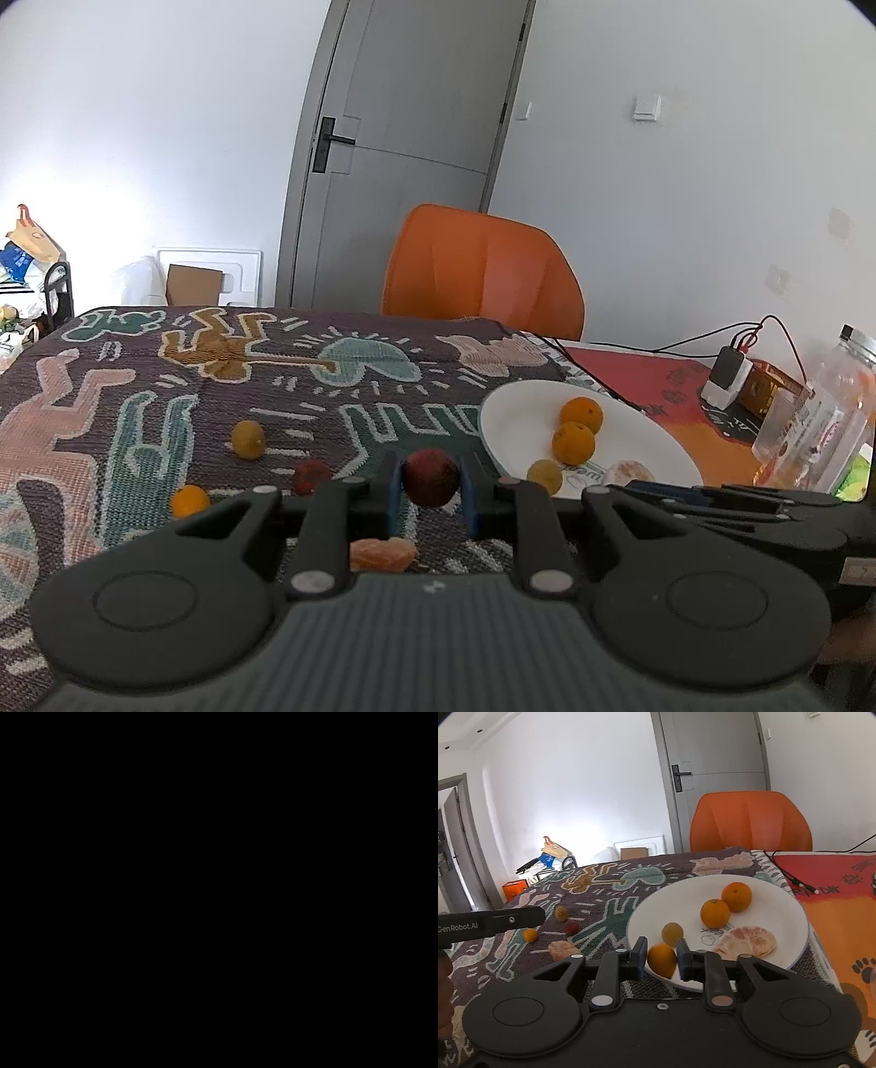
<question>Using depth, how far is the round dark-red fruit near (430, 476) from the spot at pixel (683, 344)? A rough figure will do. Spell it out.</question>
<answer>Ninety-nine centimetres</answer>
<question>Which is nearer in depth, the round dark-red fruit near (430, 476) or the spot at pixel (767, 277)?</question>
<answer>The round dark-red fruit near (430, 476)</answer>
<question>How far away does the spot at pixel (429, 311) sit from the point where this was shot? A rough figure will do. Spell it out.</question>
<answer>Eighty centimetres</answer>
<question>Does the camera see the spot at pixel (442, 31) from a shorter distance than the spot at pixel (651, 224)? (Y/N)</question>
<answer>N</answer>
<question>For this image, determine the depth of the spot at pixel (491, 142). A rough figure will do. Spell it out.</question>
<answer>One hundred sixty-four centimetres</answer>
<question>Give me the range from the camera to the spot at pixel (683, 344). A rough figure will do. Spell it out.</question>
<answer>Eighty-nine centimetres</answer>
